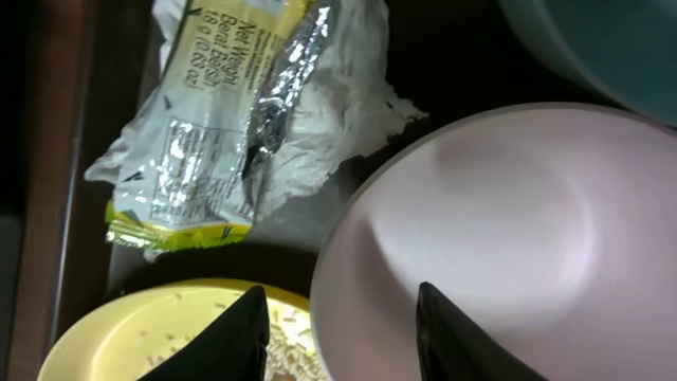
What distance along the pointing axis separates the jaws from the pink bowl at [497, 233]? No need to be exact. Tell me briefly. -> 2 in from the fingertips.
For the fingers to point straight at the teal bowl at [603, 42], how much horizontal and vertical travel is needed? No need to be exact. Tell me briefly. -> Slide 4 in to the right and 3 in up.
The yellow plate at [126, 339] closer than 2.1 in to the fingertips? -> nope
Verify: TCP axis passes within 1.4 in of the pink bowl at [497, 233]. -> nope
Say whether the crumpled food wrapper at [234, 126] is less than 5 in from the pincer tips. -> yep
